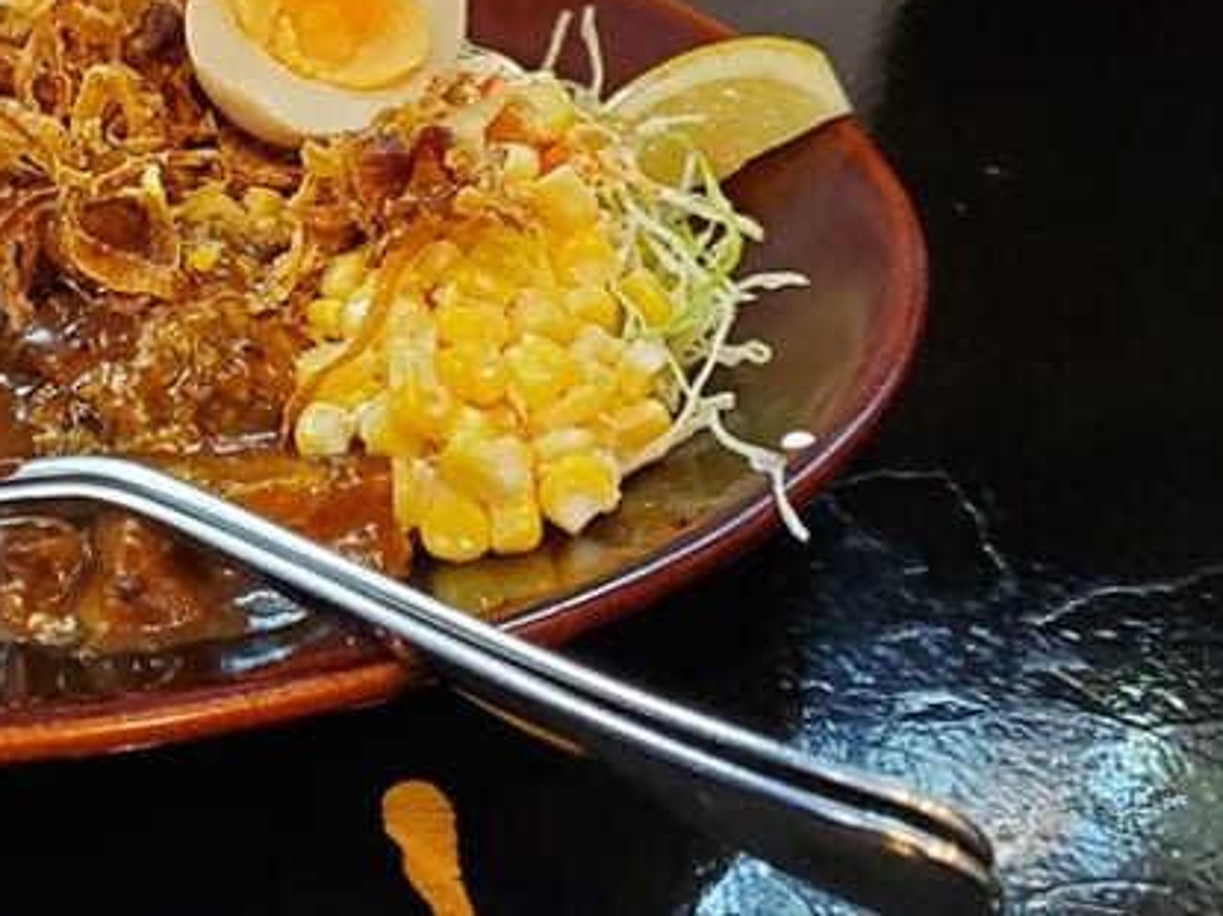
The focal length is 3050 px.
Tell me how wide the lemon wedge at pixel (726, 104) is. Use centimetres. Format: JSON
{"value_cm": 2.0}
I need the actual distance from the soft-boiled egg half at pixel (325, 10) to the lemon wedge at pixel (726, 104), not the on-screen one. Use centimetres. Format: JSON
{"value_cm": 6.5}
